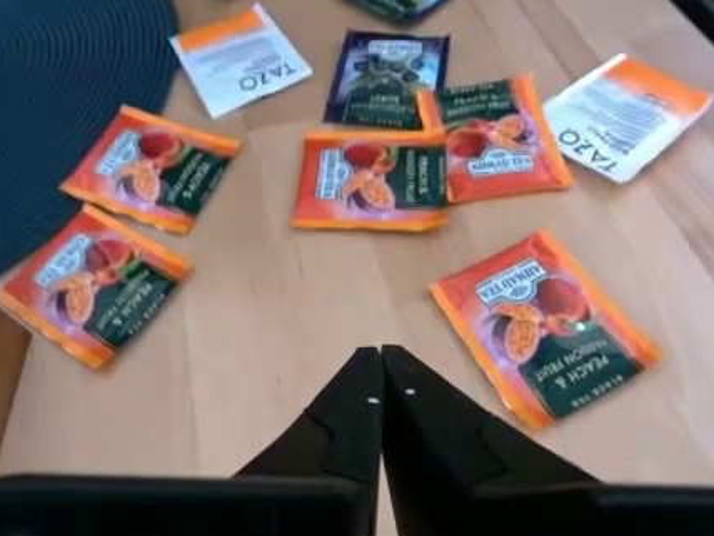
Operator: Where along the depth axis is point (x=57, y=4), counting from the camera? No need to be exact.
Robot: Point (x=57, y=4) sits about 38 cm away.
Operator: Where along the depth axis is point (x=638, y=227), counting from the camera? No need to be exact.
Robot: Point (x=638, y=227) sits about 26 cm away.
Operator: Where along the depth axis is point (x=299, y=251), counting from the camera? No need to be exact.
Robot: Point (x=299, y=251) sits about 26 cm away.
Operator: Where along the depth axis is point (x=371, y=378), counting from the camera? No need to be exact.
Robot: Point (x=371, y=378) sits about 9 cm away.
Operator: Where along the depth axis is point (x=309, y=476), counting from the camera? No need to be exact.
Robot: Point (x=309, y=476) sits about 6 cm away.
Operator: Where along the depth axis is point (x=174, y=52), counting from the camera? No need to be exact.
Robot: Point (x=174, y=52) sits about 34 cm away.
